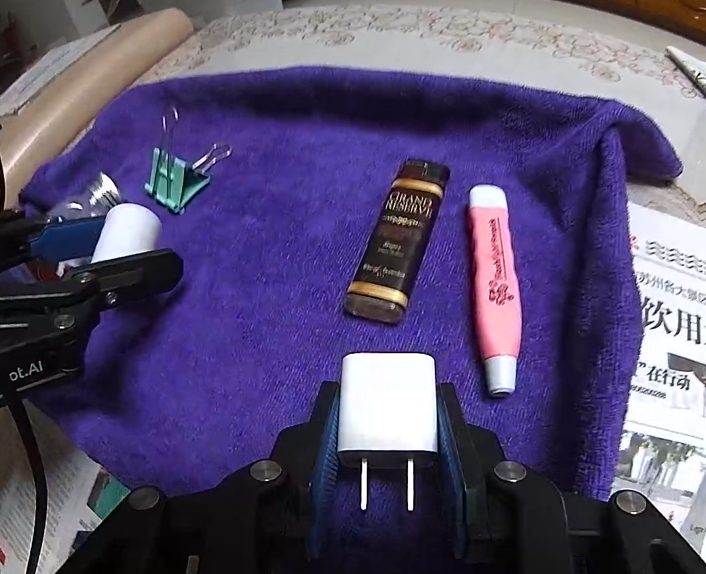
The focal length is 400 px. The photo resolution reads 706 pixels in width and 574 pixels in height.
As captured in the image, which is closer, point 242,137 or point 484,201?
point 484,201

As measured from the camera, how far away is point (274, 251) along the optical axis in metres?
0.177

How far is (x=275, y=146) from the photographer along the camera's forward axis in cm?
22.1

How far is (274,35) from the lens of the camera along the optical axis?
13.67 inches

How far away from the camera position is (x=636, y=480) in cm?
10.2

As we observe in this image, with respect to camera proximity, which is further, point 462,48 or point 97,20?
point 97,20

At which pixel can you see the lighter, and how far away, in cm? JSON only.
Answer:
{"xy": [398, 239], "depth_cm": 15.6}

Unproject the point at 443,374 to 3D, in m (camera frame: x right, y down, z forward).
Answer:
(0.031, 0.030, 0.134)

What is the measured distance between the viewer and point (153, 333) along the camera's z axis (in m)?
0.166

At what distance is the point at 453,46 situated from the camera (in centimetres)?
27.3

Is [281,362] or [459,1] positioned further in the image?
[459,1]

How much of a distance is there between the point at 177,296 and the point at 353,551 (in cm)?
13.0

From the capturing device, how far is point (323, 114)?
0.712ft

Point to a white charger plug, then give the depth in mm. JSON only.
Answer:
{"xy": [388, 413], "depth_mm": 101}

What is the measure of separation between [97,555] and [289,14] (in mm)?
491

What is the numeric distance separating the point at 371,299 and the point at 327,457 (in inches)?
2.65

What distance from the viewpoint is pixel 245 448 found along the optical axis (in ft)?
0.434

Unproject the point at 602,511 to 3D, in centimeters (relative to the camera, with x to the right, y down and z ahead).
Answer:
(5.0, 4.6, 6.2)
